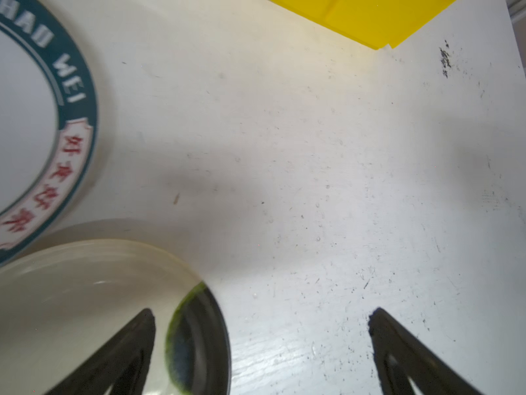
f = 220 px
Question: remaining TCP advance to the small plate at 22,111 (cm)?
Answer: It's 7.9 cm.

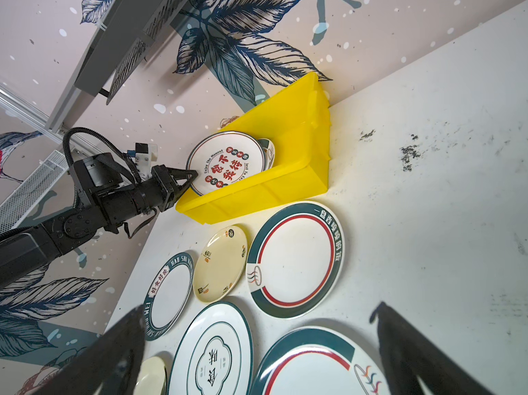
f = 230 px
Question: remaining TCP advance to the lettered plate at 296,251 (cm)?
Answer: It's 23.1 cm.

